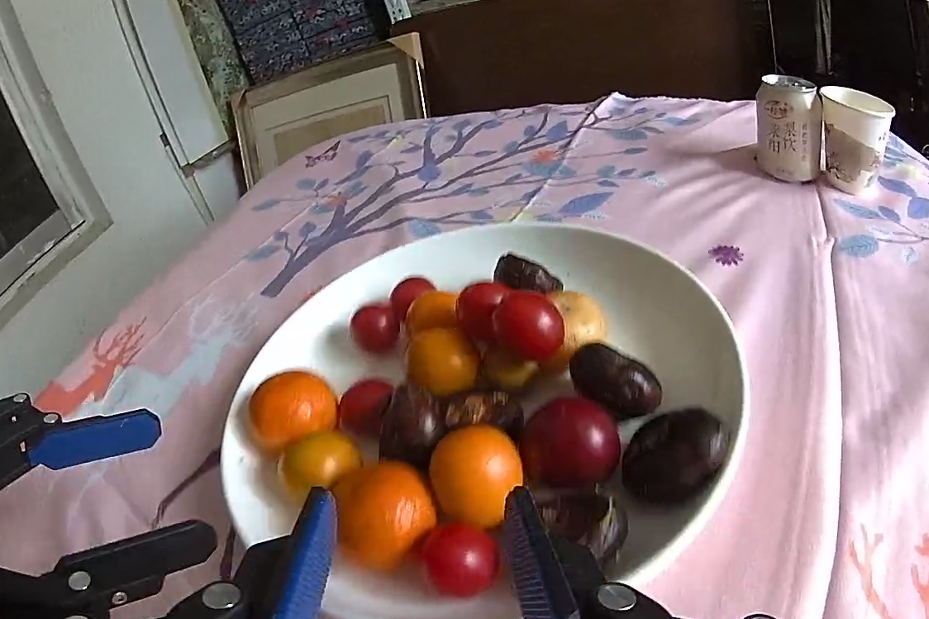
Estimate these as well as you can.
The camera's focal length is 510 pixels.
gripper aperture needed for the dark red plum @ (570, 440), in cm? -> Approx. 4.0 centimeters.
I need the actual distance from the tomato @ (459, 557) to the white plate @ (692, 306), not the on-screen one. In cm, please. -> Approx. 16.8 centimeters.
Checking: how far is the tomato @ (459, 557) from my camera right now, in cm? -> Approx. 16.7 centimeters.
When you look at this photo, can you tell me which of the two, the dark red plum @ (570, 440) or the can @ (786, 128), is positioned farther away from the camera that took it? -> The can.
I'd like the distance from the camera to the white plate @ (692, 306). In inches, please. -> Approx. 9.0 inches.
